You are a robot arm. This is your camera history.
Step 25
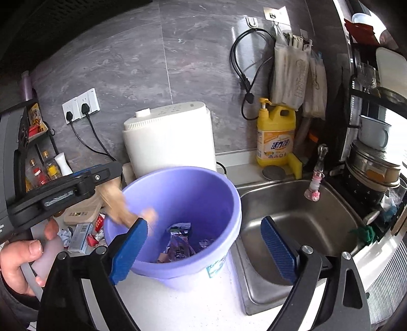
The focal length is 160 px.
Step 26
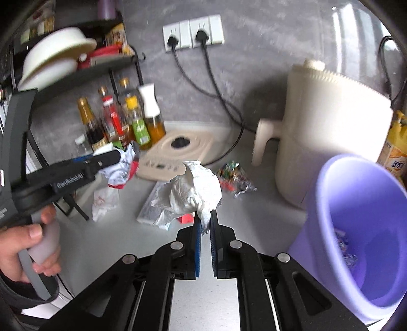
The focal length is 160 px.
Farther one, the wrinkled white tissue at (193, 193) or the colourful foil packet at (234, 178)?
the colourful foil packet
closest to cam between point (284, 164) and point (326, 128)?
point (326, 128)
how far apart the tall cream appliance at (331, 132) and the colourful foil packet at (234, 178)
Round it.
19 cm
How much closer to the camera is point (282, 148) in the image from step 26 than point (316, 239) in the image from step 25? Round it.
12 cm
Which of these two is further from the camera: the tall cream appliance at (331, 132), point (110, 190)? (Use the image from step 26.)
point (110, 190)
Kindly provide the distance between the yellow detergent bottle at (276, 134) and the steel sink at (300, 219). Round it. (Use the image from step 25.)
32 cm
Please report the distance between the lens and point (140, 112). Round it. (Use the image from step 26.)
44 cm
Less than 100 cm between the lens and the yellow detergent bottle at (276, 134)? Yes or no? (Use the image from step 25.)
yes
